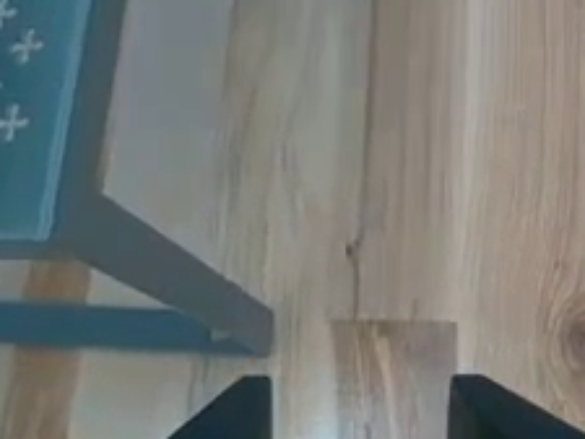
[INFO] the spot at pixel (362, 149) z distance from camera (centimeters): 28.7
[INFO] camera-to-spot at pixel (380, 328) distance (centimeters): 26.6
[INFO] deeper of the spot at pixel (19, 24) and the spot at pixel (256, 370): spot at pixel (256, 370)
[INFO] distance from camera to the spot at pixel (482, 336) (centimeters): 25.6
